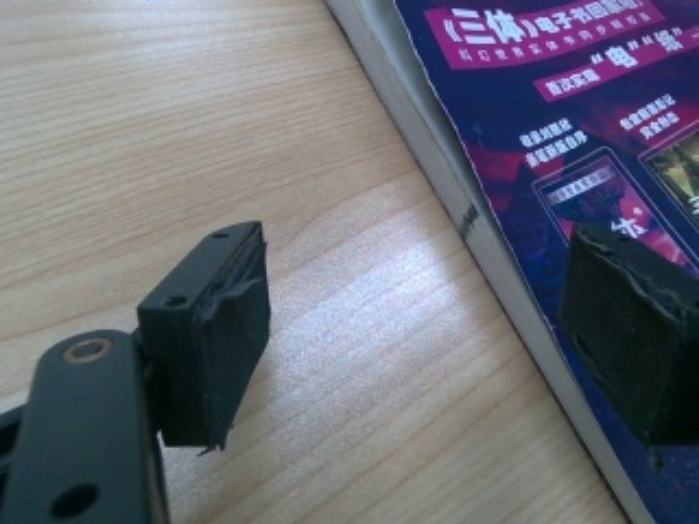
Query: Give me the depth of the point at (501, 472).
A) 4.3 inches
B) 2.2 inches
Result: A)
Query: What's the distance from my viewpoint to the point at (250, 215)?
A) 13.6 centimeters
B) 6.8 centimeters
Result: A)
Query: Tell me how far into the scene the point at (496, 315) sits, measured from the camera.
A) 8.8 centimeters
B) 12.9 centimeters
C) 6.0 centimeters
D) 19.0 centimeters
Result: B)
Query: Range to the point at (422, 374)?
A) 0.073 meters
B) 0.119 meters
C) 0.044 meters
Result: B)
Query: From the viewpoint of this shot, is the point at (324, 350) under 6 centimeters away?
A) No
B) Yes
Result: A)
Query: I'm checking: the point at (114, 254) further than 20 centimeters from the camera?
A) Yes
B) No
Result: B)
